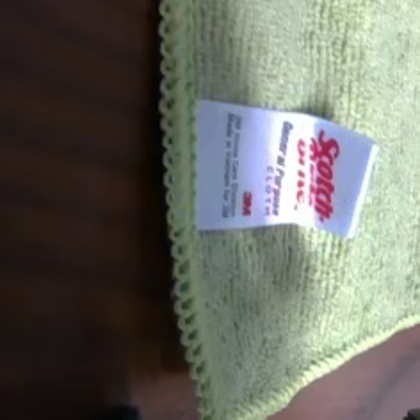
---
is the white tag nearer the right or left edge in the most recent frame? right
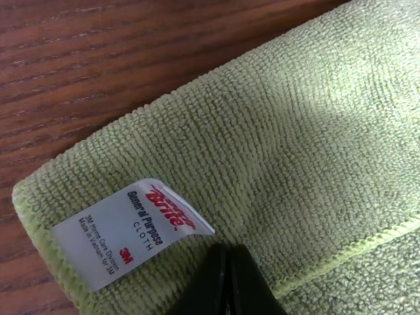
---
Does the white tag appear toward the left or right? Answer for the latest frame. left
